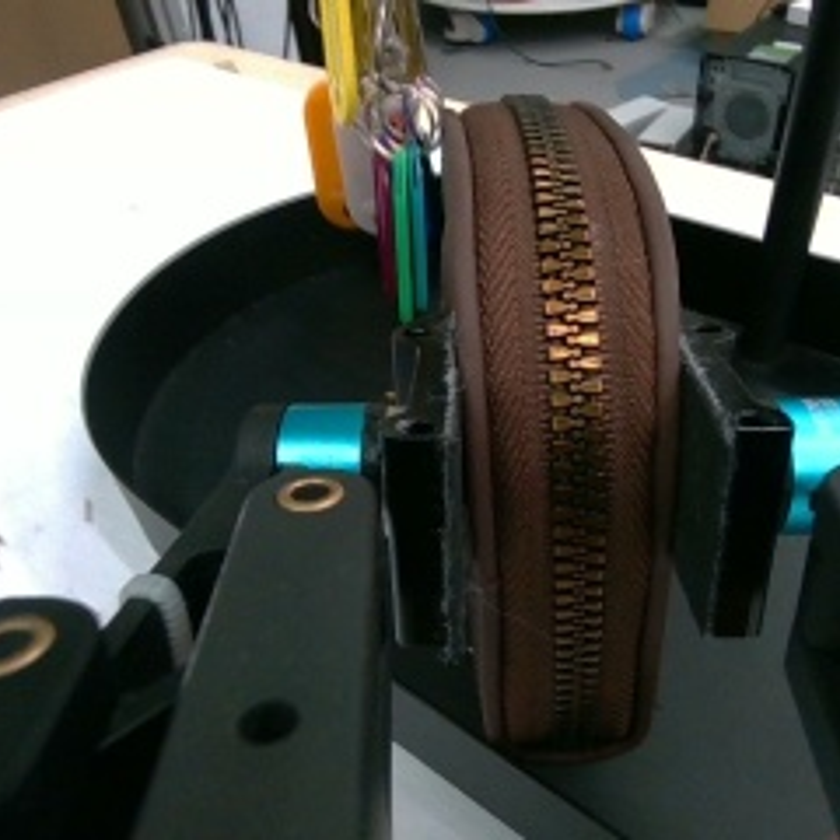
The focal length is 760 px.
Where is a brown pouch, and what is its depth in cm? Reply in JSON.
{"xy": [554, 246], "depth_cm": 9.3}
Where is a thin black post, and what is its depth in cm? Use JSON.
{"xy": [789, 201], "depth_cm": 17.9}
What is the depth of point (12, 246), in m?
0.29
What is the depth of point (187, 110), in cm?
39.3
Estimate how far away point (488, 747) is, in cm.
10.3
